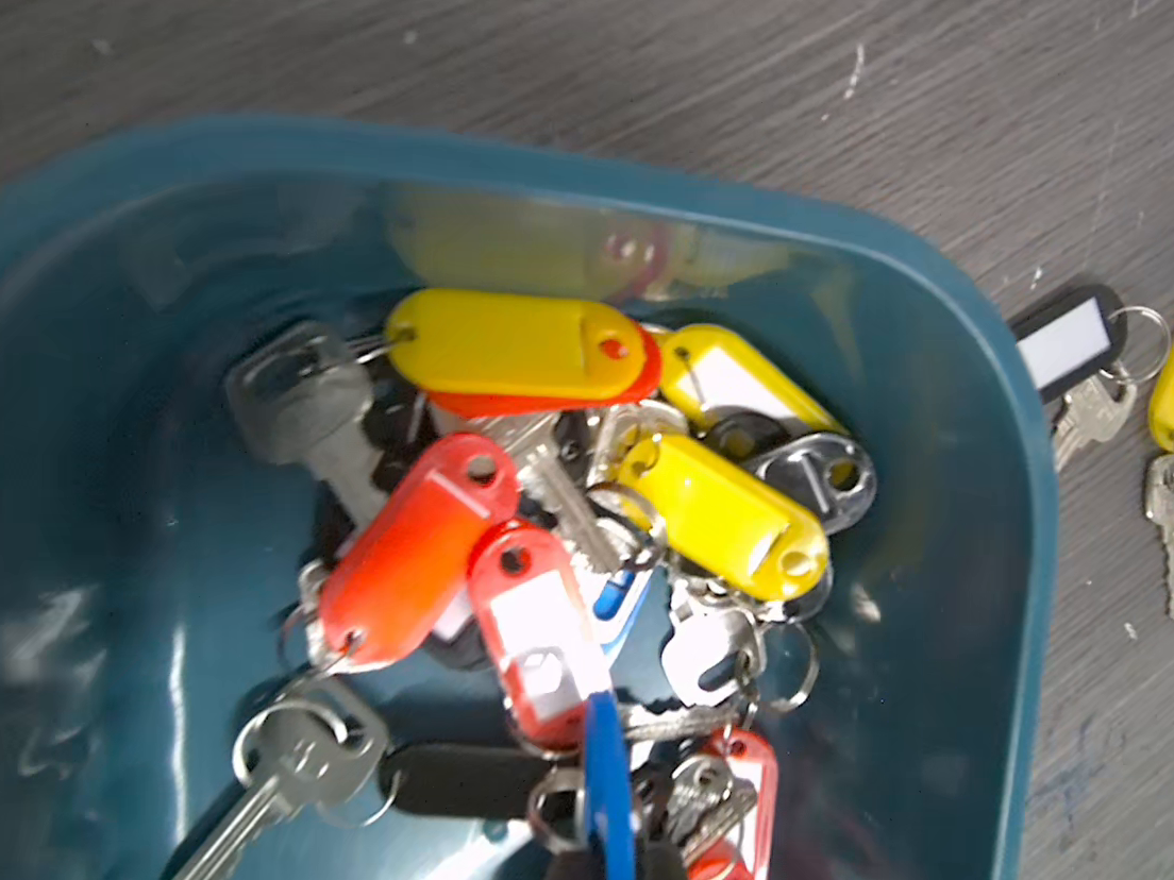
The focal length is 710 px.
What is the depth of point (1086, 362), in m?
0.20
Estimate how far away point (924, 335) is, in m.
0.11
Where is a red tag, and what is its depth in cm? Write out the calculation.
Pixel: (395, 582)
Edges: (341, 656), (495, 444)
Size in pixels = sqrt((495 - 341)**2 + (656 - 444)**2) = 262 px
Physical size ~ 4.8 cm
Depth = focal length * physical size / size in pixels = 710 * 4.8 / 262 = 13.0 cm
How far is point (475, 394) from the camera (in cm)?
13.1
